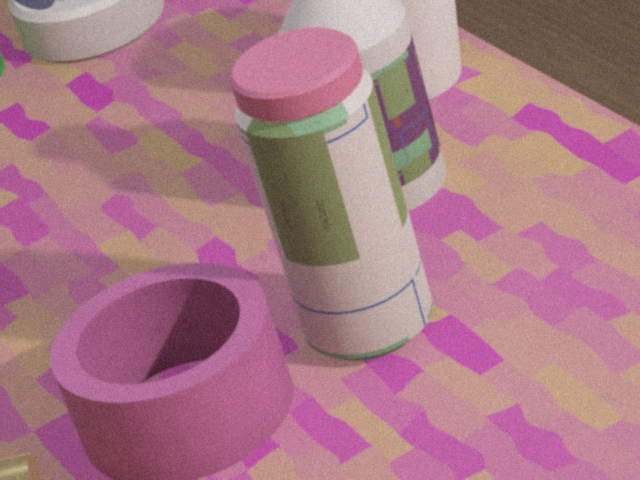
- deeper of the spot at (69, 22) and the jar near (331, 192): spot at (69, 22)
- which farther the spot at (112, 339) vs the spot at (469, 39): spot at (469, 39)
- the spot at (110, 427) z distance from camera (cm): 91.7
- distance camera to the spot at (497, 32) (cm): 285.8
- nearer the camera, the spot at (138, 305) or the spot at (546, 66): spot at (138, 305)
